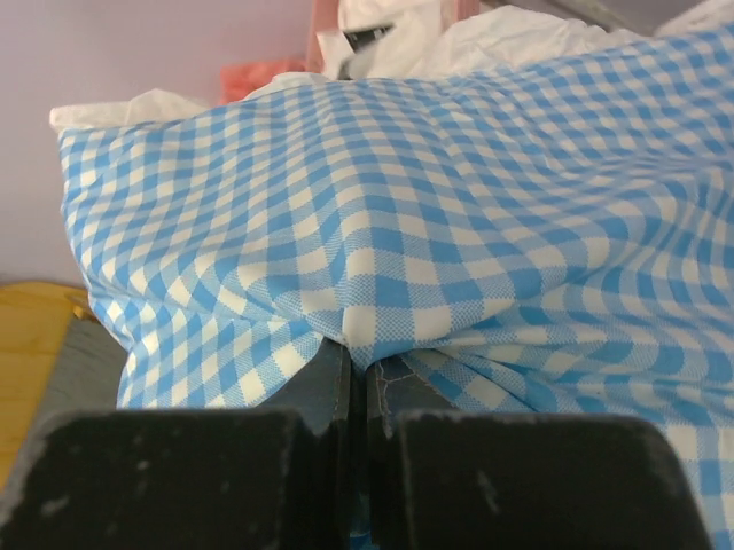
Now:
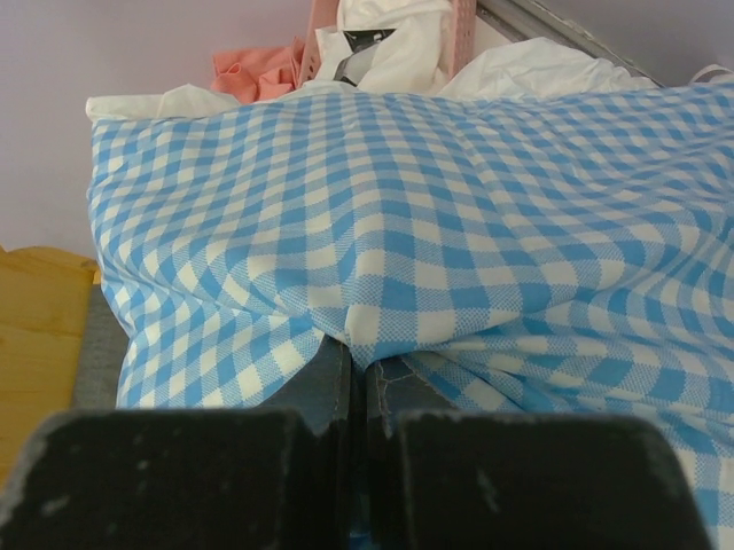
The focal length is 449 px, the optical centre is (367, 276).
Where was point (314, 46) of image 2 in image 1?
[317, 50]
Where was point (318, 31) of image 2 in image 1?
[319, 34]
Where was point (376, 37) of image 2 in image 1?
[377, 34]
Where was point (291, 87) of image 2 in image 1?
hidden
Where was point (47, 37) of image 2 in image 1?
[61, 71]
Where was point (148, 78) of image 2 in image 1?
hidden
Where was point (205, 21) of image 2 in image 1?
[209, 39]
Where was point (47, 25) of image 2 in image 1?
[60, 60]
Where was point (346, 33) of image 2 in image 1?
[347, 34]
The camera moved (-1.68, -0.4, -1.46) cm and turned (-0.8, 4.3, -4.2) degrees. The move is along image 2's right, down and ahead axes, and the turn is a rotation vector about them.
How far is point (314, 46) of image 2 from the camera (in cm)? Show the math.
In image 1: (317, 50)
Lens distortion: small
Without the rotation = (317, 50) rotated by (0.8, -4.3, 4.2) degrees = (299, 35)
Disparity in x = 299 - 314 = -15 px
Pixels from centre = 299 - 367 = -68 px
Depth = (focal length * move right - pixels from centre * move ahead) / disparity = (449 * (-1.68) - (-68) * (-1.46)) / (-15) = (-754.32 - 99.28) / (-15) = -853.6 / (-15) = 56.9 cm
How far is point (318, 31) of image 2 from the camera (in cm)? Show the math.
In image 1: (319, 34)
Lens distortion: small
Without the rotation = (319, 34) rotated by (0.8, -4.3, 4.2) degrees = (303, 19)
Disparity in x = 303 - 318 = -15 px
Pixels from centre = 303 - 367 = -64 px
Depth = (focal length * move right - pixels from centre * move ahead) / disparity = (449 * (-1.68) - (-64) * (-1.46)) / (-15) = (-754.32 - 93.44) / (-15) = -847.76 / (-15) = 56.5 cm
